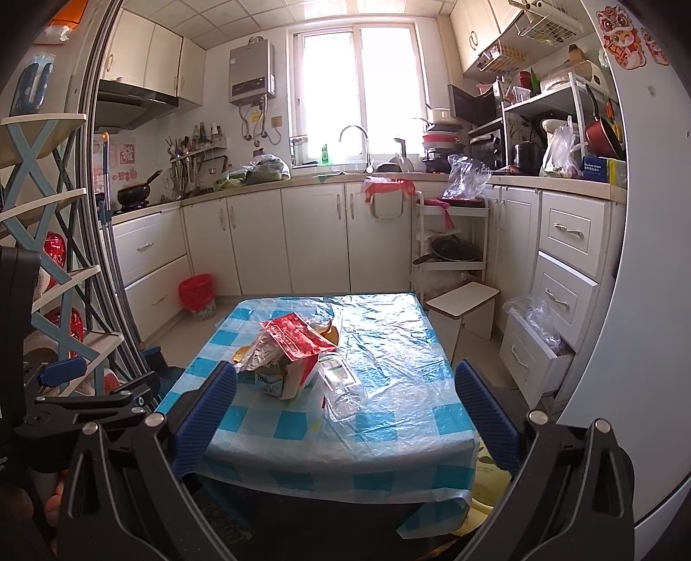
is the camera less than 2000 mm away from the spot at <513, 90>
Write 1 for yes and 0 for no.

1

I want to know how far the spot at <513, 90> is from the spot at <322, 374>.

about 1657 mm

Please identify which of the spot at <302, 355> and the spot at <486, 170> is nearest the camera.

the spot at <302, 355>

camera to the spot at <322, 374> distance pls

about 363 mm

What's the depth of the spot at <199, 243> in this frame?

about 1591 mm

